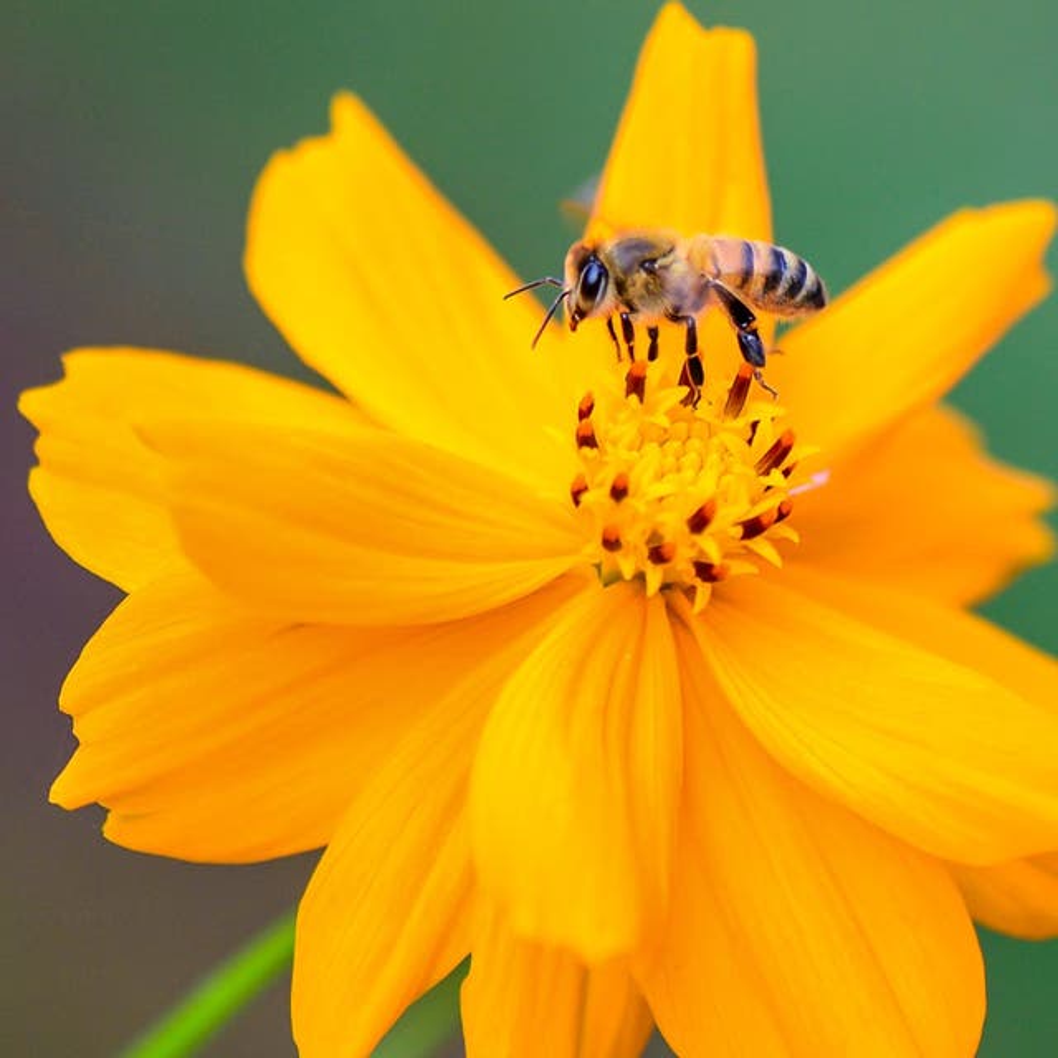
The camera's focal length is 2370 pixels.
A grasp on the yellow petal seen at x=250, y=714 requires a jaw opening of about 1.0 cm.
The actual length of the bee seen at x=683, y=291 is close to 1.2 cm.
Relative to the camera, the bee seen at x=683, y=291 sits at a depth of 9.2 cm.
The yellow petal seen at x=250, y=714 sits 8.3 cm from the camera.
